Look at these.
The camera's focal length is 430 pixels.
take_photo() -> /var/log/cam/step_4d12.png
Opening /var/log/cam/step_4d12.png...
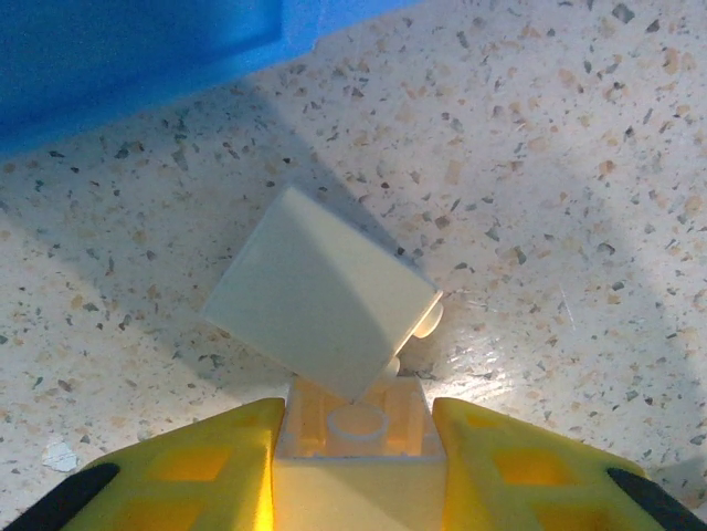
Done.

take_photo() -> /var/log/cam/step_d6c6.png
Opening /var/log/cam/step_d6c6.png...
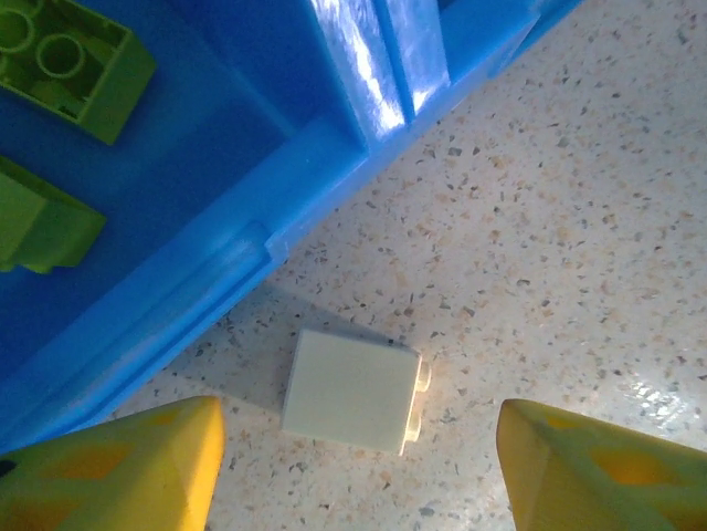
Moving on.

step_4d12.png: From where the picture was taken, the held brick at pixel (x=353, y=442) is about 81 mm away.
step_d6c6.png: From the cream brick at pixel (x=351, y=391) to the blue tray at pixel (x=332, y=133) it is 76 mm.
